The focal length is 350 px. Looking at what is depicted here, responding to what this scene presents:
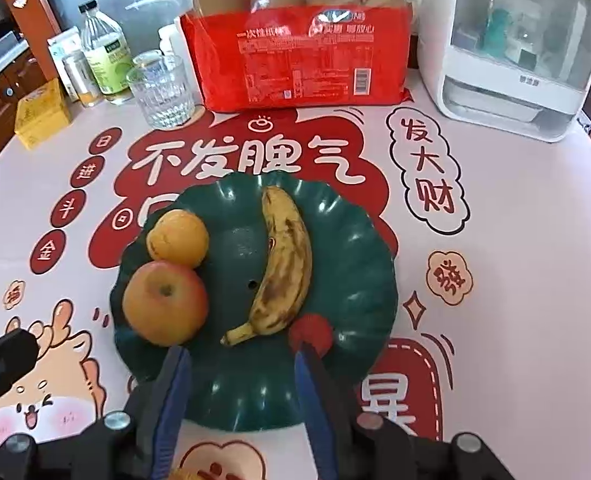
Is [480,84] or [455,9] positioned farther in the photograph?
[480,84]

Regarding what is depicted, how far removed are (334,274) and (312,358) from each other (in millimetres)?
180

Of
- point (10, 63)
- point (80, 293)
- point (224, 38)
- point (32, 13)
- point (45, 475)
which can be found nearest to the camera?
point (45, 475)

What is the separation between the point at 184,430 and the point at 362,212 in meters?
0.236

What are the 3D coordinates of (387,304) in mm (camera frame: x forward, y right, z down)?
(254, 72, 48)

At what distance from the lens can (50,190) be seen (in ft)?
1.269

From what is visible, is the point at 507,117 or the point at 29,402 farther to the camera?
the point at 507,117

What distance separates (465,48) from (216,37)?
302 mm

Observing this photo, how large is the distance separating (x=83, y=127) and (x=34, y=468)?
0.573m

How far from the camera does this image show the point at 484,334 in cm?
26.1

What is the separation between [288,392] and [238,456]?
2.46 inches

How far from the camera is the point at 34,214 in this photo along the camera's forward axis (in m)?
0.363

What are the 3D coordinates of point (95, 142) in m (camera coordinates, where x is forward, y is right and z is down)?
(0.443, -0.299, -0.157)

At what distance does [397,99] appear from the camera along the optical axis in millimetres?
443

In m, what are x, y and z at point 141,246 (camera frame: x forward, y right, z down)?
(0.293, -0.141, 0.004)

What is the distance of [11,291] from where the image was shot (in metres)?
0.294

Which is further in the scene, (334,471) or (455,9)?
(455,9)

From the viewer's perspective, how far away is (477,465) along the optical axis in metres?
0.060

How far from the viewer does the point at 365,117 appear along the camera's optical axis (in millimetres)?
436

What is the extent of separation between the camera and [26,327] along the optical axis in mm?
268

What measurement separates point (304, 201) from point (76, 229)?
265 mm

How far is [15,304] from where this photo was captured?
0.933 ft

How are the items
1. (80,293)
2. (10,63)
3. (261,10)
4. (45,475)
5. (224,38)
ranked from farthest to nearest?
1. (10,63)
2. (224,38)
3. (261,10)
4. (80,293)
5. (45,475)
